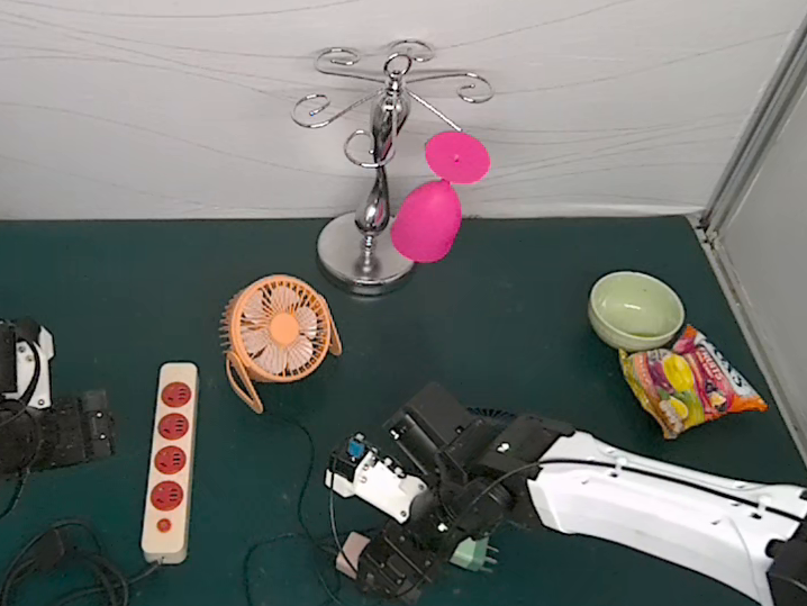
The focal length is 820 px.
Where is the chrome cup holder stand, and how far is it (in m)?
(361, 253), 1.189 m
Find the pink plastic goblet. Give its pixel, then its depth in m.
(426, 227), 1.017 m
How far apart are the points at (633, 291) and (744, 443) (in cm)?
22.9
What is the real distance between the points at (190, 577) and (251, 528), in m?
0.084
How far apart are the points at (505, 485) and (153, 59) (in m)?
0.717
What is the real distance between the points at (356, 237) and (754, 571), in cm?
74.9
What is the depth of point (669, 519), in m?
0.527
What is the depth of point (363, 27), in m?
1.046
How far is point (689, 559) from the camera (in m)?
0.530
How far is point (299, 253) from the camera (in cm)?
119.1
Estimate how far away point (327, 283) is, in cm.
117.4
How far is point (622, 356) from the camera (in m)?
1.045
